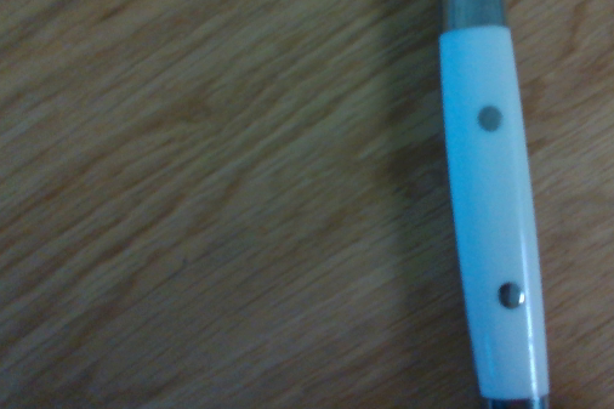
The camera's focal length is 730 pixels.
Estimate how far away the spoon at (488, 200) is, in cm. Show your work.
True size ≈ 1.5 cm
Opposite edges: (452, 205), (531, 195)
Size in the image = √((531 - 452)² + (205 - 195)²) = 80 px
Depth = focal length × true size / size in the image = 730 × 1.5 / 80 = 13.7 cm
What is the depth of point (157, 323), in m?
0.155
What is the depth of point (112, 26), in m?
0.157
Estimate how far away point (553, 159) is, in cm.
15.9
